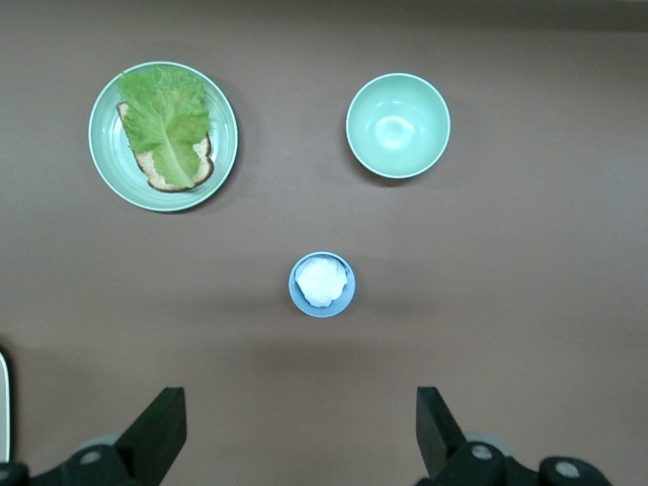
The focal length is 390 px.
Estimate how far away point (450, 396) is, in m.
0.586
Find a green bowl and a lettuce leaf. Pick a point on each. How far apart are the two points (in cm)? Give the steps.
Green bowl: at (399, 115), depth ~ 54.2 cm
Lettuce leaf: at (167, 115), depth ~ 51.2 cm
Offset in the image plane ~ 31.0 cm
Depth offset = 54.2 - 51.2 = 3.0 cm
Total distance = sqrt(offset in the image plane**2 + depth offset**2) = sqrt(31.0**2 + 3.0**2) = 31.1 cm
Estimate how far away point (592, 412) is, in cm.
59.4
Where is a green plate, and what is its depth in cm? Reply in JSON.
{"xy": [113, 157], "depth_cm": 53.6}
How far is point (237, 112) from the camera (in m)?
0.549
